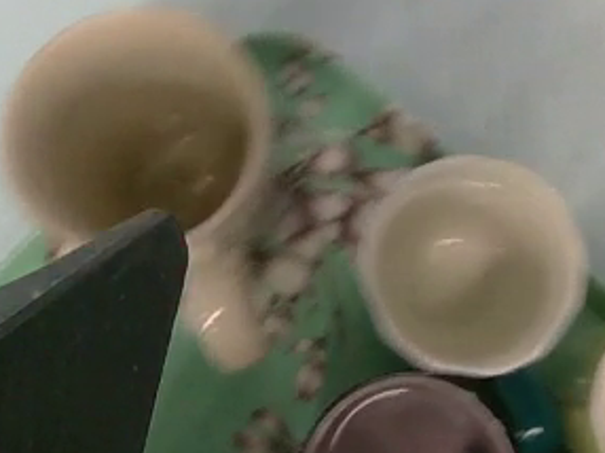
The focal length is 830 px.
For my lab report, what is the width of the upright mug? (Unit: inches) Round it. Number only.
=> 3
Find the distance between the upright mug and the camera. (Unit: inches) Round it. Number only.
=> 14
